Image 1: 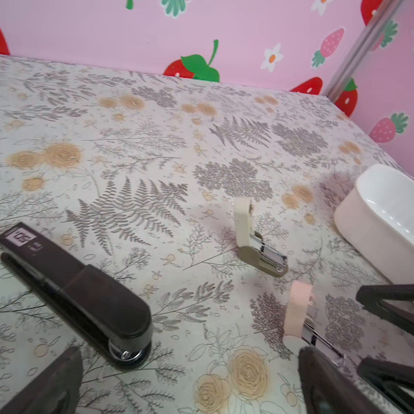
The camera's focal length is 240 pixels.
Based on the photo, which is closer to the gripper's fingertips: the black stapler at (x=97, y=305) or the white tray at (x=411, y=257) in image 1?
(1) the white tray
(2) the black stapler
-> (2) the black stapler
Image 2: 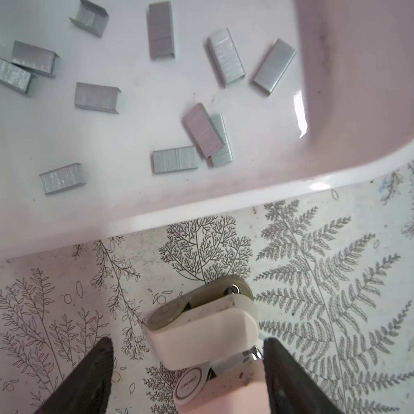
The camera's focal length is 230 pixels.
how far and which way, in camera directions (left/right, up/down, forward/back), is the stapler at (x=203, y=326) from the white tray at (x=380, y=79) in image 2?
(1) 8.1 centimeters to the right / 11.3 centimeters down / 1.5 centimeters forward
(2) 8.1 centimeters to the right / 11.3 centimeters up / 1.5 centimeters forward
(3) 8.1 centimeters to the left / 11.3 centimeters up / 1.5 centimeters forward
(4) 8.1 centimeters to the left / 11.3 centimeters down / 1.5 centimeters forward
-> (4) 8.1 centimeters to the left / 11.3 centimeters down / 1.5 centimeters forward
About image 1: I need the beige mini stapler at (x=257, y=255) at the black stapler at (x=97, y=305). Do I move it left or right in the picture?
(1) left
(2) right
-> (1) left
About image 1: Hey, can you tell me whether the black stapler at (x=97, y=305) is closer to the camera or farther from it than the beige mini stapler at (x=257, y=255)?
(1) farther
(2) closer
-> (2) closer
